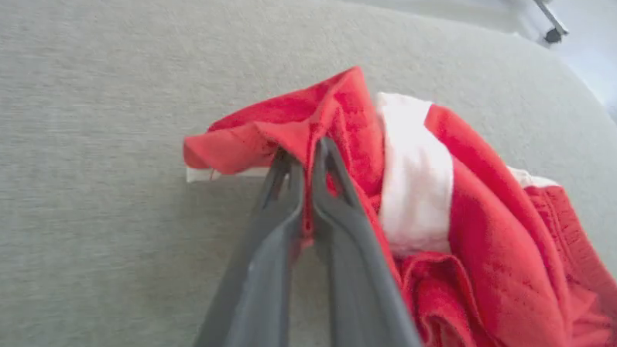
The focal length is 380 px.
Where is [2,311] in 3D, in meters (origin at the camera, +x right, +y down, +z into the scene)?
(-0.110, 0.050, 0.136)

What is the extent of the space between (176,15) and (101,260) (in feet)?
0.532

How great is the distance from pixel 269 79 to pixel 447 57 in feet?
0.681

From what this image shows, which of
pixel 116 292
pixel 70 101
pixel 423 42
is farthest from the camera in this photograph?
pixel 423 42

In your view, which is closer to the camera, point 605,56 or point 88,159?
point 88,159

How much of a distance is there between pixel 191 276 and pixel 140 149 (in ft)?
0.216

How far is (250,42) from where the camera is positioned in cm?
25.3

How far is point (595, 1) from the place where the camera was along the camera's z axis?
6.604 ft

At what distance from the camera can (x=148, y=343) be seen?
6.03 inches

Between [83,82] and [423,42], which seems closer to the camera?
[83,82]

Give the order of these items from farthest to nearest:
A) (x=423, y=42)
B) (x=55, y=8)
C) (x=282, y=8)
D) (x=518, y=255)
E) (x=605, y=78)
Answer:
(x=605, y=78) → (x=423, y=42) → (x=282, y=8) → (x=55, y=8) → (x=518, y=255)

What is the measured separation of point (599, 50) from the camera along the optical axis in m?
1.699

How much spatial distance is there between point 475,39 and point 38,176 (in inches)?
16.94

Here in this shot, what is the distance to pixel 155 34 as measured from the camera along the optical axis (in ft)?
0.725

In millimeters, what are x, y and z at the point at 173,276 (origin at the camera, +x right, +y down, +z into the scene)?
(-58, 44, 167)

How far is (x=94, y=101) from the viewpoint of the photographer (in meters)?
0.184

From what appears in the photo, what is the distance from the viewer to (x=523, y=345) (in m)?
0.125

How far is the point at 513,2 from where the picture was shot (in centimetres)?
145.7

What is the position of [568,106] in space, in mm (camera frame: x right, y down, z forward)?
(301, -78, 441)

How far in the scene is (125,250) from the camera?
162 millimetres

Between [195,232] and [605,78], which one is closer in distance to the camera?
[195,232]

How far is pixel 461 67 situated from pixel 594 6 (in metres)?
2.245

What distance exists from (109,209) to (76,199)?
0.56 inches
